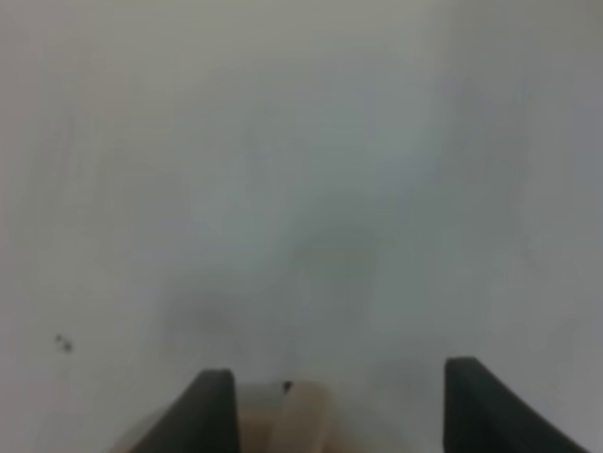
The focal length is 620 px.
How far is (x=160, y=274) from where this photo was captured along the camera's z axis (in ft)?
0.589

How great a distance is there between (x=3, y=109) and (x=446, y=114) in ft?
0.423

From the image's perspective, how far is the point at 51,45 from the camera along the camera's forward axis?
185 mm

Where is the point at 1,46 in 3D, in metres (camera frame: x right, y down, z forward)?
(-0.089, -0.053, 0.186)

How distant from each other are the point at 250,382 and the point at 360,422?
0.109 ft

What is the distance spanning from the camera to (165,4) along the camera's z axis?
0.183 m

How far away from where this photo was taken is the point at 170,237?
0.180 meters

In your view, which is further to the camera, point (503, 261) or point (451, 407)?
point (503, 261)

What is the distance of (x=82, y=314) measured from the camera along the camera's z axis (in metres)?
0.179

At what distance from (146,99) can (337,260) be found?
73 mm

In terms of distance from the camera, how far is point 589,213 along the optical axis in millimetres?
176

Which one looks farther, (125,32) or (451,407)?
(125,32)

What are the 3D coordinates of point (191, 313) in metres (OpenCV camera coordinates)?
(-0.032, 0.025, 0.179)

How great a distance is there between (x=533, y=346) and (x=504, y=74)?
0.255 ft

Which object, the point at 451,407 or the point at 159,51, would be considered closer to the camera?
the point at 451,407

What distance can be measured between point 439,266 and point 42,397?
0.120 metres

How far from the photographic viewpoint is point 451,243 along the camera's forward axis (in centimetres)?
17.7

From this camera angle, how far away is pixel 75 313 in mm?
179

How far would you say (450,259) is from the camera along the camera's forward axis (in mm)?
177

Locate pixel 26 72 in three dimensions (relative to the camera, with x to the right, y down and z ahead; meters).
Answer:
(-0.081, -0.045, 0.185)

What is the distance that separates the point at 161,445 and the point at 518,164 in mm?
130
